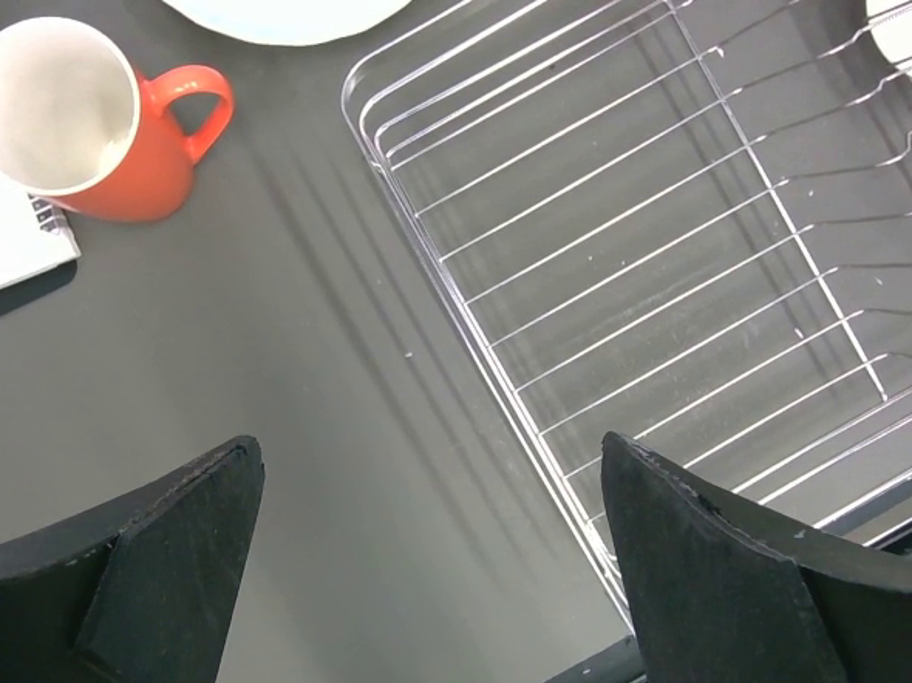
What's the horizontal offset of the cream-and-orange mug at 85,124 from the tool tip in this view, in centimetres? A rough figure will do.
20 centimetres left or so.

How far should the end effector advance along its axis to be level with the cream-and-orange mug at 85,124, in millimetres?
251 millimetres forward.

